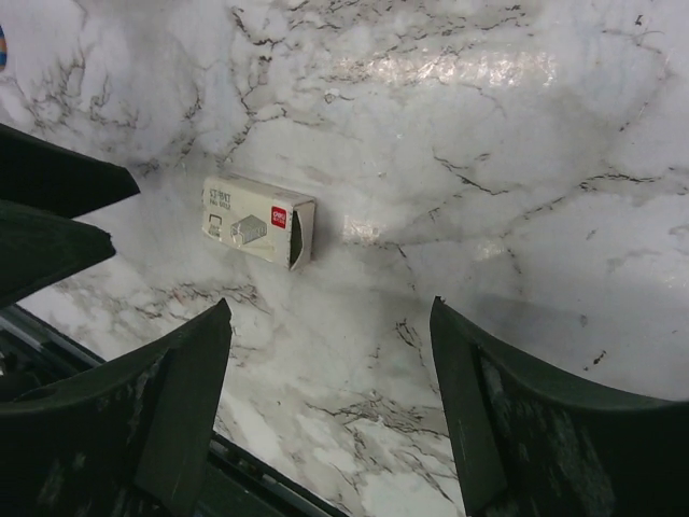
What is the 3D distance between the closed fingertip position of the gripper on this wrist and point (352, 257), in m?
0.04

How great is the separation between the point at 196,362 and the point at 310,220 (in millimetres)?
85

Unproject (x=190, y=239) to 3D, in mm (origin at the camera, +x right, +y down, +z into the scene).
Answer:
(-90, -12, 241)

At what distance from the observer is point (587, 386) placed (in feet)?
0.26

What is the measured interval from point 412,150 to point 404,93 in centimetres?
2.0

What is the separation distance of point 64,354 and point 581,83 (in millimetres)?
448

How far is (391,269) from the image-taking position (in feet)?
0.57

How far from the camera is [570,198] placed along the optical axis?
0.13 metres

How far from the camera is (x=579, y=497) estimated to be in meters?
0.06

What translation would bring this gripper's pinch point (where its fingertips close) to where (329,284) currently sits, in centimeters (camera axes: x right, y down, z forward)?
(-0.2, -0.9, 4.6)

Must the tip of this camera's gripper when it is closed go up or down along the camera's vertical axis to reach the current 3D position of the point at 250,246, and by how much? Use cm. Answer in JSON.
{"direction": "up", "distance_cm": 2.6}

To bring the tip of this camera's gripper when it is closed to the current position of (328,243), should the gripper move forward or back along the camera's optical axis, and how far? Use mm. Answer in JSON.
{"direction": "forward", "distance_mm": 40}

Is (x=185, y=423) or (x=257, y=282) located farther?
(x=257, y=282)

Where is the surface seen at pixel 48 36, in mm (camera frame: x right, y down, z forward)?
(-188, -142, 264)

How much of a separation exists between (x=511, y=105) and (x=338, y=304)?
0.356 ft

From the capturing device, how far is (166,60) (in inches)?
8.41

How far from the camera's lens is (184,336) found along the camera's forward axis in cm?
11.3

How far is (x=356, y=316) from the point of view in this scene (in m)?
0.19

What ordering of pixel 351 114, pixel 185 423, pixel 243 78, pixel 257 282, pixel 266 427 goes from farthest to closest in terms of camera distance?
1. pixel 266 427
2. pixel 257 282
3. pixel 243 78
4. pixel 351 114
5. pixel 185 423

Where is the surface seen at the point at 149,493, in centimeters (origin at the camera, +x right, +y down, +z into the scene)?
(-4.2, 5.0, 8.9)

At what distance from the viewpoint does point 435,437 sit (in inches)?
7.31

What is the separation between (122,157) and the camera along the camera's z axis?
0.839ft

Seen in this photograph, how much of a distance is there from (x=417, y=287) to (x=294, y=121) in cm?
8.8

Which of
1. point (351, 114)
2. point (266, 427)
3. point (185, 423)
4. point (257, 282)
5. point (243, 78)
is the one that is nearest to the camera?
point (185, 423)

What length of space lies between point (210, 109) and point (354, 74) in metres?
0.08

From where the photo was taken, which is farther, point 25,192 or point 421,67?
point 25,192

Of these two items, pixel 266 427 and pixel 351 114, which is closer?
pixel 351 114
